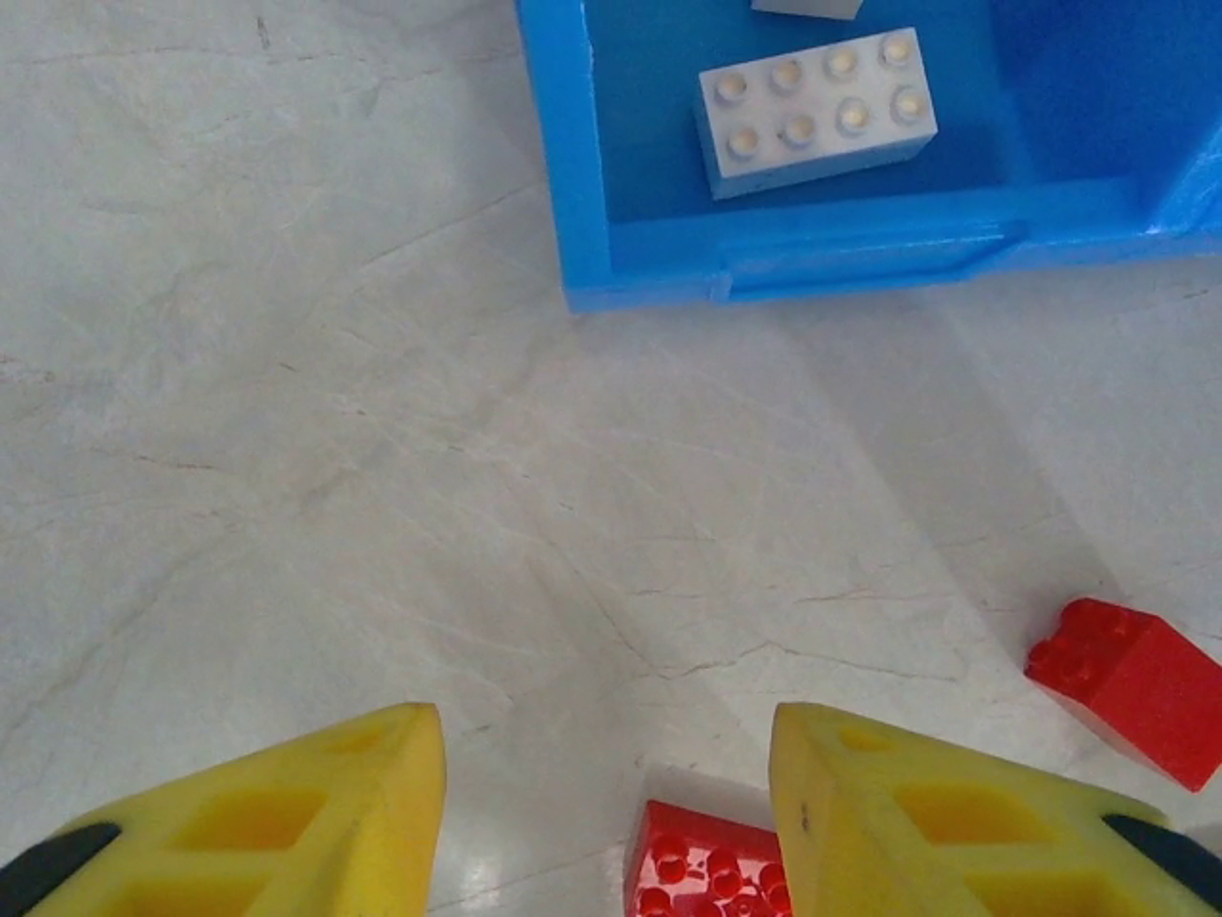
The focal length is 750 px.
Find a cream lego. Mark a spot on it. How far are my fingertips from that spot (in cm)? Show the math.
Where the fingertips would meet: pixel (606, 744), depth ≈ 9.3 cm
Cream lego: pixel (818, 109), depth ≈ 21.2 cm
Forward = object depth - fingertip depth = 21.2 - 9.3 = 11.9 cm
Right of the fingertips ≈ 6.1 cm
Down from the fingertips ≈ -13.5 cm
Distance = √(forward² + right² + down²) = √(11.9² + 6.1² + (-13.5)²) = 19.0 cm
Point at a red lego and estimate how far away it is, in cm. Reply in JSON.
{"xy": [709, 868], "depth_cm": 21.5}
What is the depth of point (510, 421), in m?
0.236
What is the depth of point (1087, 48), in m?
0.193
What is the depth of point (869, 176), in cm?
23.1
